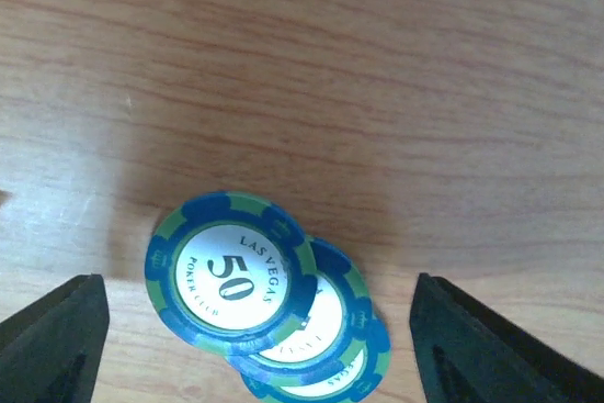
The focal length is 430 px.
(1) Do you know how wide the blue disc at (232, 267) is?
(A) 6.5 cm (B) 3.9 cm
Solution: B
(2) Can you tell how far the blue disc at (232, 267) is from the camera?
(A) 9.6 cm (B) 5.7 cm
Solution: A
